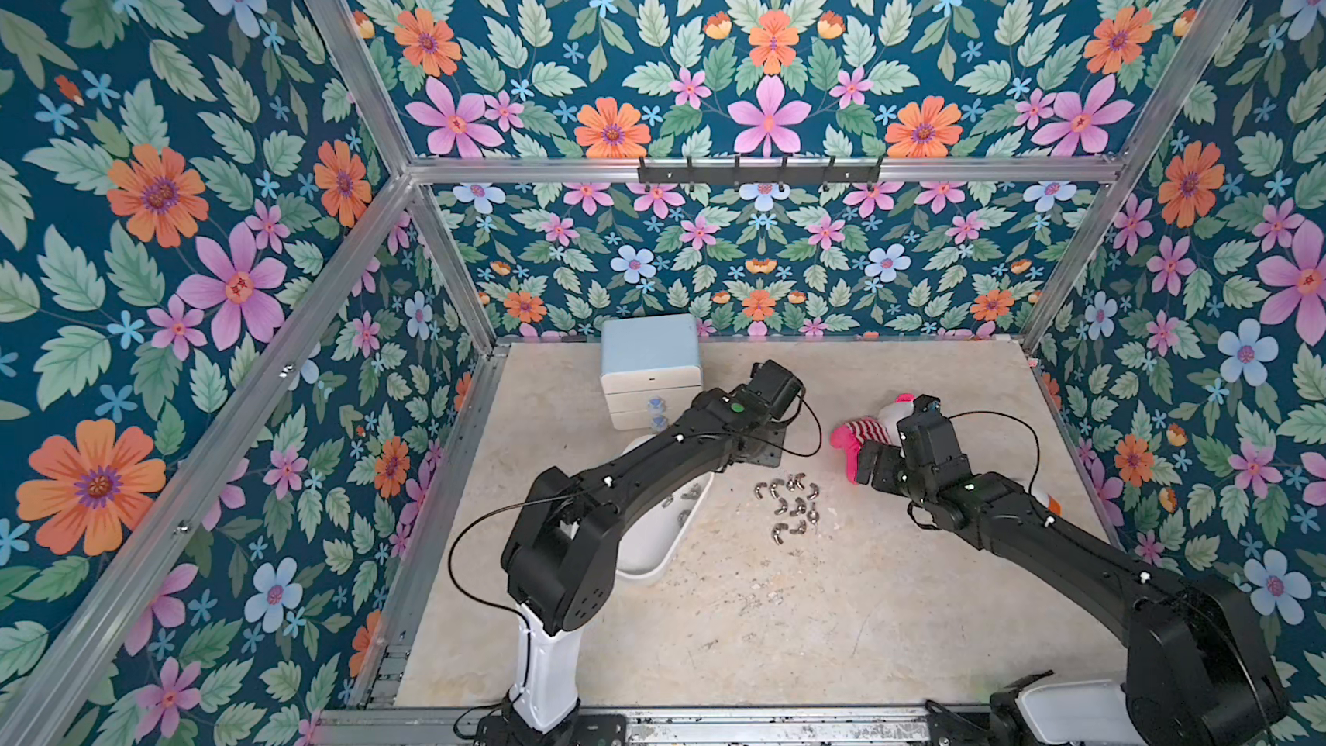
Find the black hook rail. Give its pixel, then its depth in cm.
(735, 173), 93.7 cm
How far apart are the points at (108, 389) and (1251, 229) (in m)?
1.289
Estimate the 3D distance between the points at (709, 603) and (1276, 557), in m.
0.749
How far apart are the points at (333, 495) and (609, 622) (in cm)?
44.0
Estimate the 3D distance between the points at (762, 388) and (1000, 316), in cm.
76.8
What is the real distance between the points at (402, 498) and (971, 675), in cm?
95.6
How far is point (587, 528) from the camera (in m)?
0.486
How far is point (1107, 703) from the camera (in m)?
0.520
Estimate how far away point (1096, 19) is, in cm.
79.5
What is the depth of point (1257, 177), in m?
0.734
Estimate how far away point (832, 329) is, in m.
1.248
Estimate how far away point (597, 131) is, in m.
0.916
